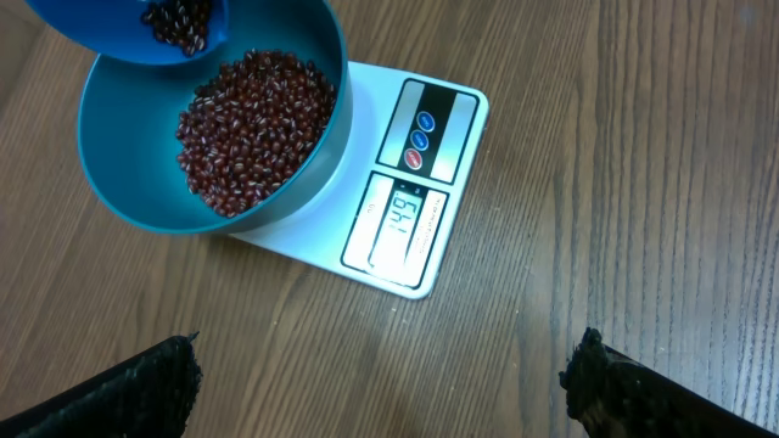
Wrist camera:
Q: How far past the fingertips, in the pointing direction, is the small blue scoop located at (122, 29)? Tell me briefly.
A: Something like 19.4 cm.
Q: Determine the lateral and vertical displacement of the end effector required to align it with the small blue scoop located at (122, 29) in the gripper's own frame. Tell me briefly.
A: It needs 16.3 cm left and 7.2 cm up.
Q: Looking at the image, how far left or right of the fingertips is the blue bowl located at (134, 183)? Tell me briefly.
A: From here, 15.8 cm left.
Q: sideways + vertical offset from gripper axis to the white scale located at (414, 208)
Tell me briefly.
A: The gripper should go 1.6 cm right and 3.8 cm down.
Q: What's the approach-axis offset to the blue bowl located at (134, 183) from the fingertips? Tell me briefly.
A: Something like 15.6 cm.
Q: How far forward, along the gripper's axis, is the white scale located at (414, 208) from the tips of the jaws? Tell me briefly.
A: It's 17.1 cm.
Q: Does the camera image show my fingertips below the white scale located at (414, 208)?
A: Yes.
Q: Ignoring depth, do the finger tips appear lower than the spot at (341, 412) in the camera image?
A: No.
